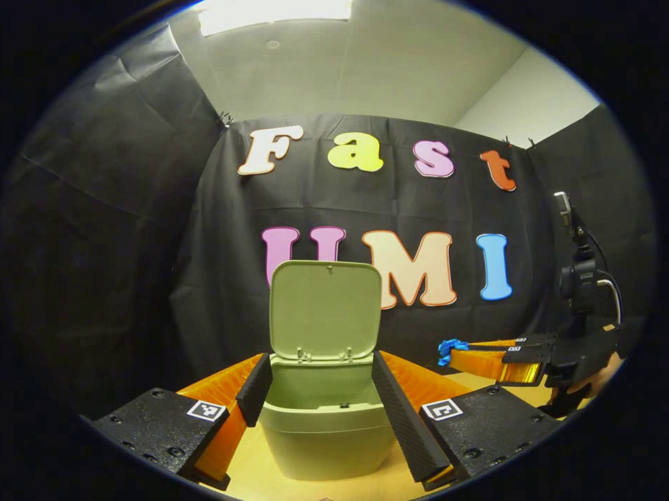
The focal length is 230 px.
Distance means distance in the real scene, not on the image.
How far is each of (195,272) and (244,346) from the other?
370 mm

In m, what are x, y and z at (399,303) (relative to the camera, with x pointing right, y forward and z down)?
(0.223, 0.714, 0.204)

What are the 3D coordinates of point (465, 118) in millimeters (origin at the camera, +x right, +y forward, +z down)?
(1354, 1594, -1535)

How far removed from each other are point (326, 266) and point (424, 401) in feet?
0.948

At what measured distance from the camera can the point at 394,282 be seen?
72.7 centimetres

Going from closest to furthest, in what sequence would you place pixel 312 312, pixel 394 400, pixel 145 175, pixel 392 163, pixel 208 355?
1. pixel 394 400
2. pixel 312 312
3. pixel 145 175
4. pixel 208 355
5. pixel 392 163

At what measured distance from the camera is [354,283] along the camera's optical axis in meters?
0.367

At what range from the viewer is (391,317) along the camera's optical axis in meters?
0.707

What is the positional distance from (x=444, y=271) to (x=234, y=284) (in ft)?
2.504

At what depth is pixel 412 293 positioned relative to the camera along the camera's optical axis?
717mm

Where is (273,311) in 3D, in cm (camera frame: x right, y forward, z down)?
(-9.7, 33.5, 11.1)

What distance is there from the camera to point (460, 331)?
0.682 m

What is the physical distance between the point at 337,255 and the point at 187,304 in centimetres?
61.1

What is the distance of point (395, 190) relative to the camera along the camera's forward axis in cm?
80.5

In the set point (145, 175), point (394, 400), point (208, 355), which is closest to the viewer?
point (394, 400)

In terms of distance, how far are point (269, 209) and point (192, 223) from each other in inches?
12.60

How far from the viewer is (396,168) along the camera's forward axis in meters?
0.823

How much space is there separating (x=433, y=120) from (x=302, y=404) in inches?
107.71

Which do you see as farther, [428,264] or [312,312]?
[428,264]

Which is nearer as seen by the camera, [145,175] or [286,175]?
[145,175]

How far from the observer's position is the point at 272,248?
2.537 ft

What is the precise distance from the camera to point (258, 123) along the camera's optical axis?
34.65 inches

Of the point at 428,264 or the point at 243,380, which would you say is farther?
the point at 428,264
